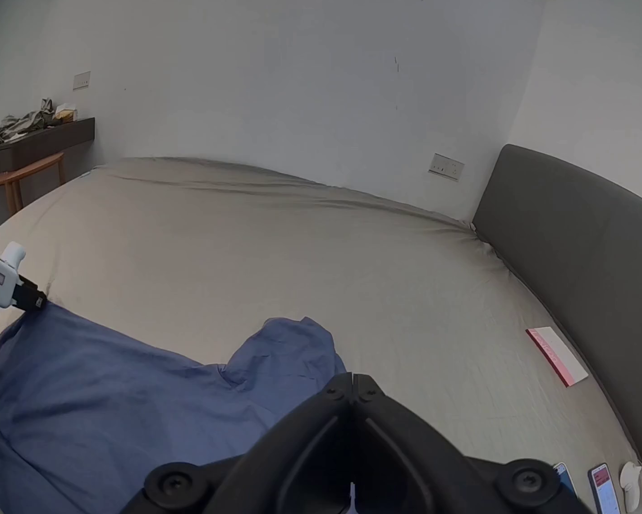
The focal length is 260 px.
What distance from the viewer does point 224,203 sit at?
0.799m

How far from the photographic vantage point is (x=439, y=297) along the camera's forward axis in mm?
590

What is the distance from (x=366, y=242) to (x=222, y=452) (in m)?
0.655

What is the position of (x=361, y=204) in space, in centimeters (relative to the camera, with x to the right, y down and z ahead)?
(16.4, -21.9, 104.2)

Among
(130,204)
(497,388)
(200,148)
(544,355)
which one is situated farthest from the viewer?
(200,148)

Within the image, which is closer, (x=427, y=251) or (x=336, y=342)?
(x=336, y=342)

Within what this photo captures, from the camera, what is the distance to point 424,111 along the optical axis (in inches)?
39.64

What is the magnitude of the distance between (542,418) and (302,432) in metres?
0.545

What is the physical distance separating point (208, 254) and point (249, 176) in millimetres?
624

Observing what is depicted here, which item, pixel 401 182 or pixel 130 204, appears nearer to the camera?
pixel 130 204

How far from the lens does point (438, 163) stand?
1.129m

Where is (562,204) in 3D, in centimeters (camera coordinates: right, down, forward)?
(85.0, -20.7, 62.8)

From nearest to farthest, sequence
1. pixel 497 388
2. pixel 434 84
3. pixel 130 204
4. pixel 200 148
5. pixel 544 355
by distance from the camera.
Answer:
pixel 497 388 < pixel 544 355 < pixel 130 204 < pixel 434 84 < pixel 200 148

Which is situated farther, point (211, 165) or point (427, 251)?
point (211, 165)

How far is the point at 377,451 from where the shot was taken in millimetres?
66

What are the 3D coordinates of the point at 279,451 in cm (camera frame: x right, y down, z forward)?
(-1.3, 5.4, 5.8)

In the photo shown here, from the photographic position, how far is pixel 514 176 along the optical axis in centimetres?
91.3

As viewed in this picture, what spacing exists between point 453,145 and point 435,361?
1089mm

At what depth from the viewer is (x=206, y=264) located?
0.519 meters

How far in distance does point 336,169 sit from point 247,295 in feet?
2.909

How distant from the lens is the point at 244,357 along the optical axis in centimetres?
34.0

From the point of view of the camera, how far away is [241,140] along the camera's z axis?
111.8cm

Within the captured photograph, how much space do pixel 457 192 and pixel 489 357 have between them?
1013mm
